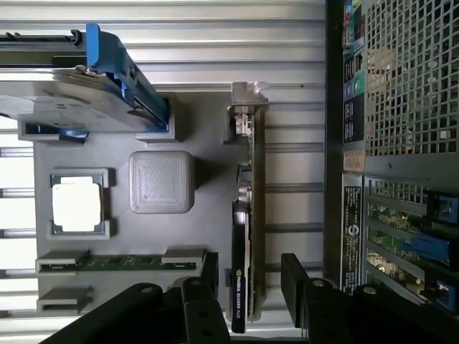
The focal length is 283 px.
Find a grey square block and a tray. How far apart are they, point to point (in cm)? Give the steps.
Grey square block: at (161, 182), depth ≈ 12.7 cm
Tray: at (208, 143), depth ≈ 26.7 cm
Gap across the image ≈ 3.5 cm
Depth gap = 26.7 - 12.7 = 14.0 cm
Distance = sqrt(gap across the image^2 + depth gap^2) = sqrt(3.5^2 + 14.0^2) = 14.4 cm
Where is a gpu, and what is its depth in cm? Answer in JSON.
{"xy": [247, 214], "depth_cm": 19.5}
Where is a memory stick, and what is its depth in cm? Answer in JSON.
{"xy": [118, 262], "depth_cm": 25.3}
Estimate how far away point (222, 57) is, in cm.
27.0
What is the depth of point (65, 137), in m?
0.237
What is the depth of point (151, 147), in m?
0.264
